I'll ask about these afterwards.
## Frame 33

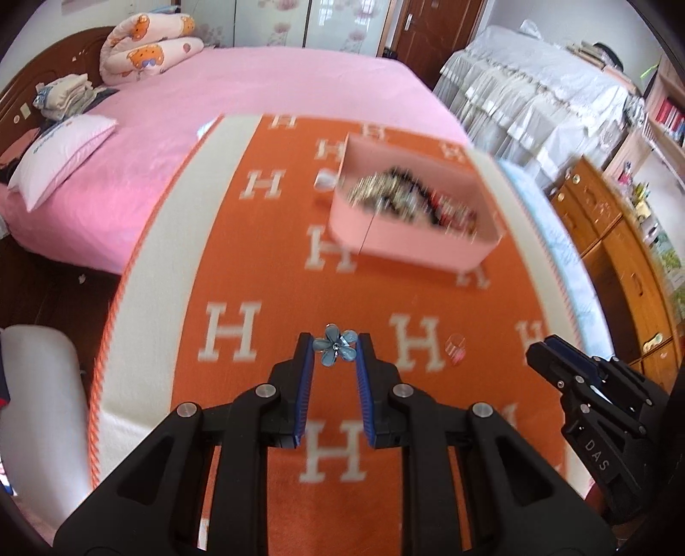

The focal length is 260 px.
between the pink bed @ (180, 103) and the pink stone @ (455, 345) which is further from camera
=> Of the two, the pink bed @ (180, 103) and the pink stone @ (455, 345), the farther is the pink bed.
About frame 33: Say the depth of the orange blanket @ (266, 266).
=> The z-distance from the camera to the orange blanket @ (266, 266) is 25.0 centimetres.
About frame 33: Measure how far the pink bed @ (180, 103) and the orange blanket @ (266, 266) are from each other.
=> The distance of the pink bed @ (180, 103) from the orange blanket @ (266, 266) is about 99.2 centimetres.
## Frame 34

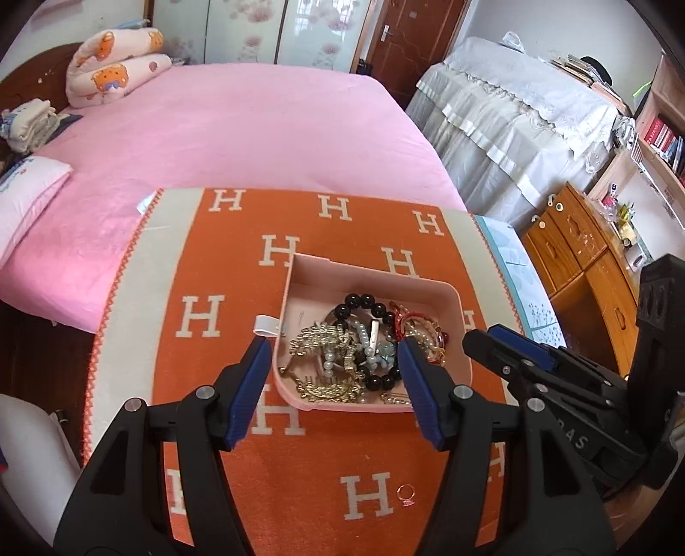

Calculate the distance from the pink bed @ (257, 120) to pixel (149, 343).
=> distance from the pink bed @ (257, 120) to pixel (149, 343) is roughly 90.3 centimetres
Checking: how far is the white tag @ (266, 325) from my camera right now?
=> The distance between the camera and the white tag @ (266, 325) comes out to 24.0 centimetres.
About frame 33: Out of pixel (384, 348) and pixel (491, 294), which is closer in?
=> Comparing pixel (384, 348) with pixel (491, 294), the nearer to the camera is pixel (384, 348).
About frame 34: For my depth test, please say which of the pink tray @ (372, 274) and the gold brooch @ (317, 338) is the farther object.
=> Between the pink tray @ (372, 274) and the gold brooch @ (317, 338), the object deeper in the scene is the pink tray.
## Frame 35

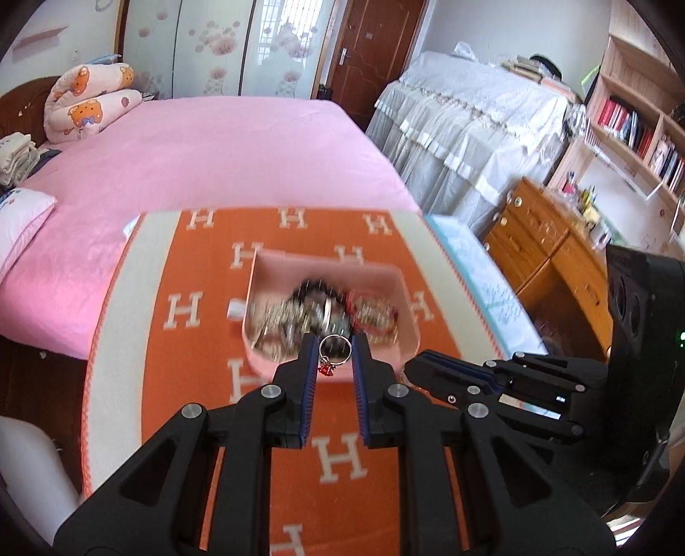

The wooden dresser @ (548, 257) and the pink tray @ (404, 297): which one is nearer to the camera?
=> Of the wooden dresser @ (548, 257) and the pink tray @ (404, 297), the lower depth value goes to the pink tray.
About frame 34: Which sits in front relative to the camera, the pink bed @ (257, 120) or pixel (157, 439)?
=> Looking at the pink bed @ (257, 120) and pixel (157, 439), what sits nearer the lens is pixel (157, 439).
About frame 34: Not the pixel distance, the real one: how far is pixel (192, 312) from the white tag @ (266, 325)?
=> distance from pixel (192, 312) to the white tag @ (266, 325) is roughly 9.7 centimetres
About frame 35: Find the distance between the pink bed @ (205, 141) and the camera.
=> The range from the camera to the pink bed @ (205, 141) is 97.4 centimetres.
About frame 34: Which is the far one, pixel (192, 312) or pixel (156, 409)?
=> Checking pixel (192, 312) against pixel (156, 409), the farther from the camera turns out to be pixel (192, 312).
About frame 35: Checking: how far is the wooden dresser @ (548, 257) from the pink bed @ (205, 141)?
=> The vector from the wooden dresser @ (548, 257) to the pink bed @ (205, 141) has a length of 164.8 centimetres.
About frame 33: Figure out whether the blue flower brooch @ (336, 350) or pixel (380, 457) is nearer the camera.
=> Of pixel (380, 457) and the blue flower brooch @ (336, 350), the shallower in depth is the blue flower brooch @ (336, 350).
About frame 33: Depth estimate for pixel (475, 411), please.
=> Pixel (475, 411) appears at a camera distance of 6.2 centimetres.
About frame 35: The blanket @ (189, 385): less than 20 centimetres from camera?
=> no
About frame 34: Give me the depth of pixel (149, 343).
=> The distance between the lens and pixel (149, 343) is 22.6 centimetres.
